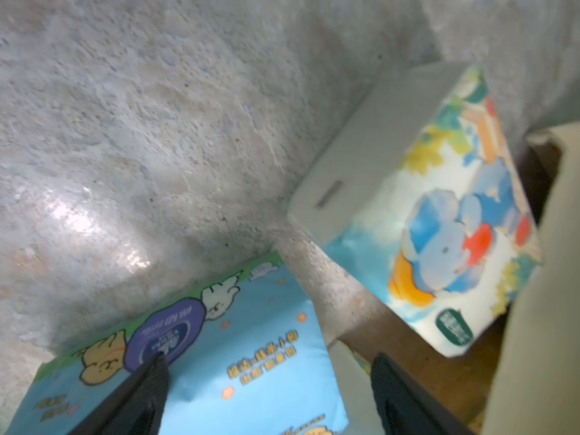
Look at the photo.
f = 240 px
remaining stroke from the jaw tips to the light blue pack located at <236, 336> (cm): 1.4
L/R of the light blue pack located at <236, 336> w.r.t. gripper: left
